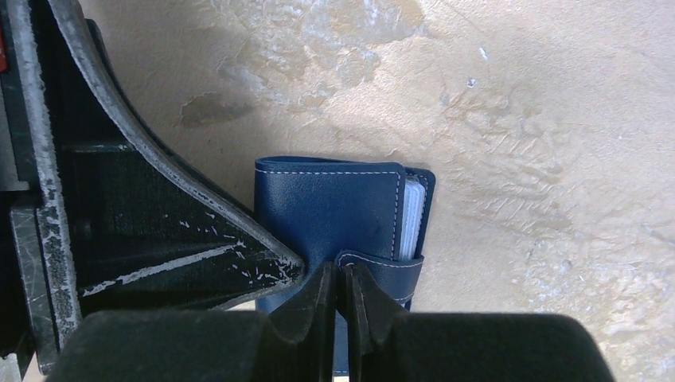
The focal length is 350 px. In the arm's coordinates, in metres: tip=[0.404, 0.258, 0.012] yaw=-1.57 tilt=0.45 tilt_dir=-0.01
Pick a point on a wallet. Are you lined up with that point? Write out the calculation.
Wallet: pixel (343, 208)
Going straight down, the gripper lands at: (338, 266)
Offset right in the picture ≈ 0.002 m
Offset up in the picture ≈ 0.029 m
Picture right, in the arm's axes = (cos(yaw), sin(yaw)) = (cos(-1.57), sin(-1.57)) = (0.001, -1.000)
Picture up, in the arm's axes = (-sin(yaw), cos(yaw)) = (1.000, 0.001)
Move = offset right × picture right + offset up × picture up = 0.002 × (0.001, -1.000) + 0.029 × (1.000, 0.001) = (0.029, -0.002) m
Goal = tip + move = (0.404, 0.258) + (0.029, -0.002) = (0.433, 0.256) m
Distance to move = √(0.029² + (-0.002)²) = 0.029 m
Lined up (within 0.02 m)? 0.029 ≥ 0.02, so no
